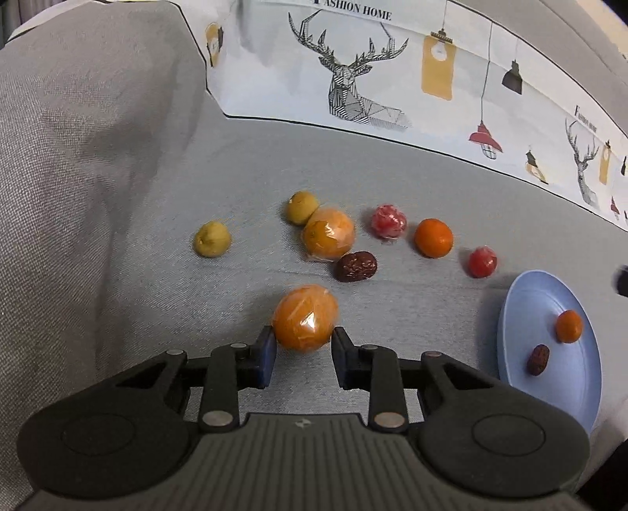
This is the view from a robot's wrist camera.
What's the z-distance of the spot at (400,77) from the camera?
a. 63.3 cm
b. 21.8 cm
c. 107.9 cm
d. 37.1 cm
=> d. 37.1 cm
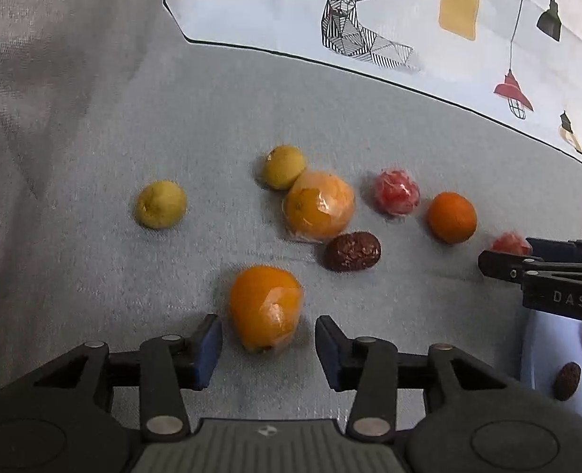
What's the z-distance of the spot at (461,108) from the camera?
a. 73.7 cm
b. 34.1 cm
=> b. 34.1 cm
